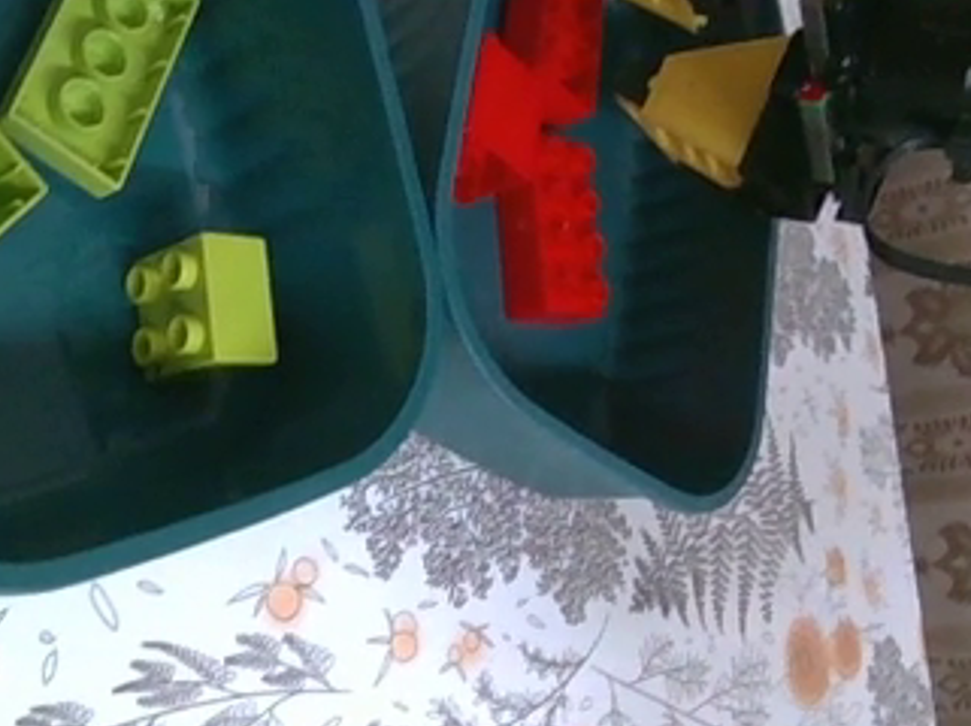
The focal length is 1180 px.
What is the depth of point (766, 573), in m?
0.52
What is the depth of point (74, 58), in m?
0.29
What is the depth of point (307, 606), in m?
0.33
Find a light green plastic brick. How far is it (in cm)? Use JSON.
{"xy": [101, 65], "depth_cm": 29.5}
